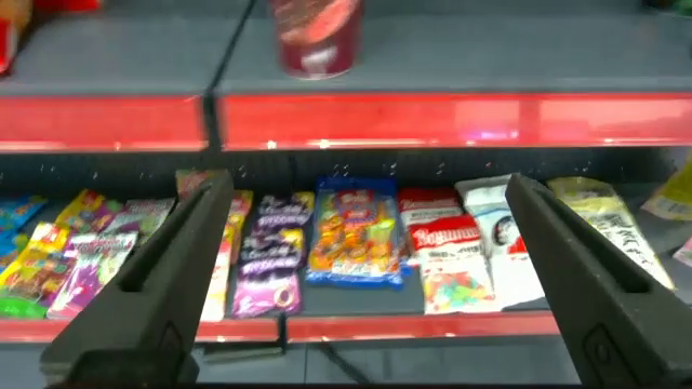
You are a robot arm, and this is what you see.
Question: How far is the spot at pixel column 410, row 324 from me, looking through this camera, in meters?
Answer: roughly 0.593m

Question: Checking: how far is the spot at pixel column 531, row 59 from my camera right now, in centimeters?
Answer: roughly 29.6cm

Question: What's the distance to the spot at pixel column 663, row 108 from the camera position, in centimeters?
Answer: roughly 27.0cm

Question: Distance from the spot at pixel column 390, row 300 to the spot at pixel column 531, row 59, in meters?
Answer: roughly 0.421m

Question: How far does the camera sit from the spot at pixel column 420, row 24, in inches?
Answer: roughly 13.8in

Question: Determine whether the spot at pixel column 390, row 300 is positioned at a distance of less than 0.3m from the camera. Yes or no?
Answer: no

